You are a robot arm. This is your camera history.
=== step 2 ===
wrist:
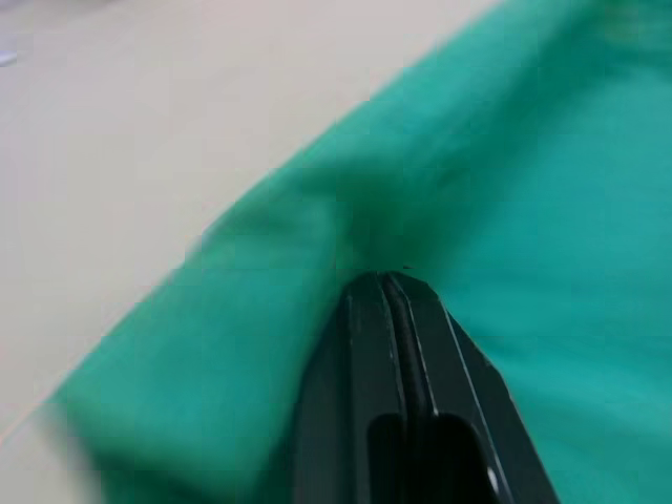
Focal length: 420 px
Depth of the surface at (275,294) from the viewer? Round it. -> The camera is 8 cm from the surface at (275,294).
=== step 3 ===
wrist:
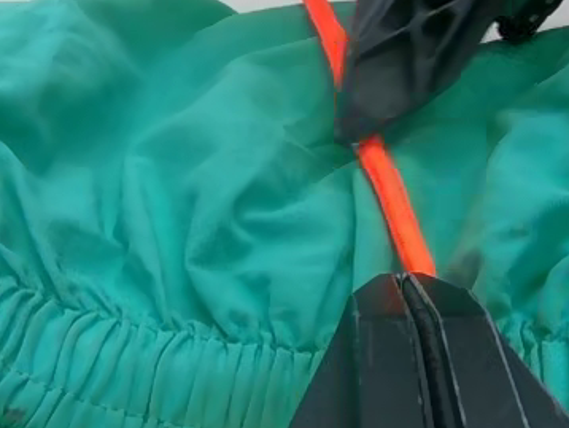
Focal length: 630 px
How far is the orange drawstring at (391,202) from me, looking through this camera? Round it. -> Estimated at 12 cm.
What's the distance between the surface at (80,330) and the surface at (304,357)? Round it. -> Estimated: 4 cm.
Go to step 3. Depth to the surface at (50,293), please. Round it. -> It's roughly 11 cm from the lens.
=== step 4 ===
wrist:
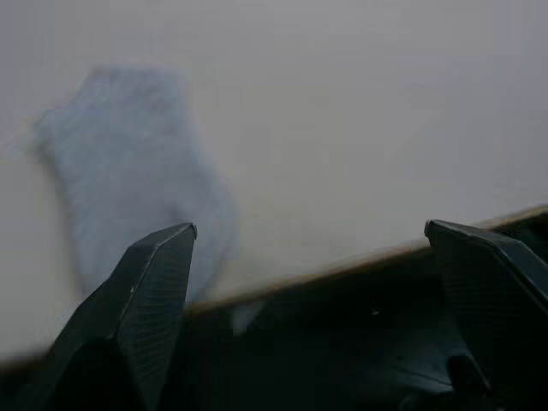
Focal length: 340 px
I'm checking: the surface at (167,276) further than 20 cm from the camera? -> No.
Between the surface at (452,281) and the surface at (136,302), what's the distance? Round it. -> Roughly 8 cm in a straight line.
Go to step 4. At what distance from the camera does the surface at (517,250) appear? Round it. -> 7 cm from the camera.
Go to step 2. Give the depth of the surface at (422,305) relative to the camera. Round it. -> That's 7 cm.
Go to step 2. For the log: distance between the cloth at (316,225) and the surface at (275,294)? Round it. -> Roughly 2 cm in a straight line.
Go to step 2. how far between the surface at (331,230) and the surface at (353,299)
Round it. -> Somewhere around 2 cm.
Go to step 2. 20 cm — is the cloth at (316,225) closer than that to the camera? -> Yes.
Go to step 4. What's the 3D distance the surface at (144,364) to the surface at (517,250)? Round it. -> Somewhere around 8 cm.
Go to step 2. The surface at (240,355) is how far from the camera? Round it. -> The surface at (240,355) sits about 7 cm away.
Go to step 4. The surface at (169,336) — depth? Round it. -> It's roughly 8 cm from the lens.
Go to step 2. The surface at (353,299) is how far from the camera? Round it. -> The surface at (353,299) sits about 7 cm away.
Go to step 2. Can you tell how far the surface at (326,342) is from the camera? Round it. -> The depth is 7 cm.
